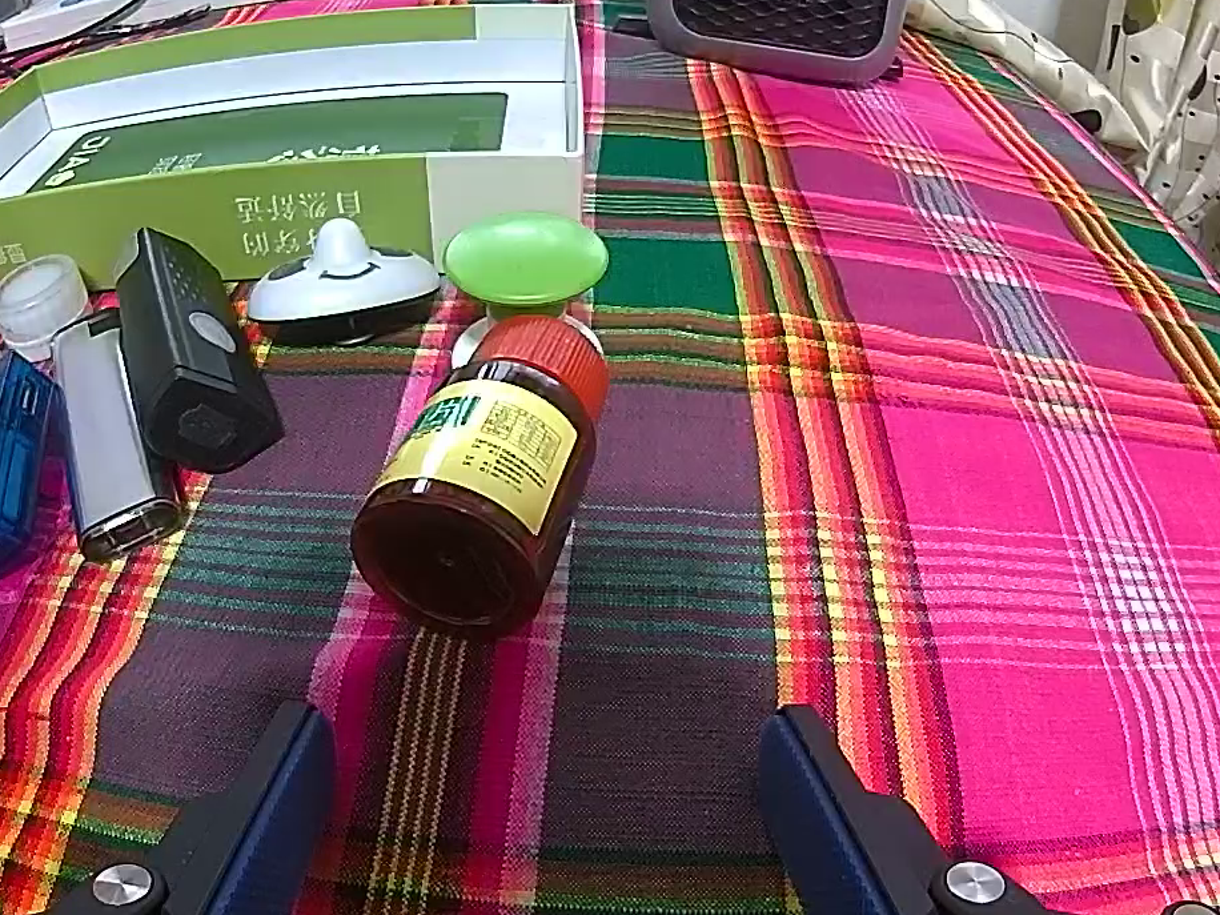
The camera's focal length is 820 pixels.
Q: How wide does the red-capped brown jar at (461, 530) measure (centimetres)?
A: 2.8 cm
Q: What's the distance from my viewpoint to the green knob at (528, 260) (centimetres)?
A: 15.8 cm
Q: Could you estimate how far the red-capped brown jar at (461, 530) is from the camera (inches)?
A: 4.6 in
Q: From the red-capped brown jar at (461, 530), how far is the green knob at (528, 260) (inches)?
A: 2.7 in
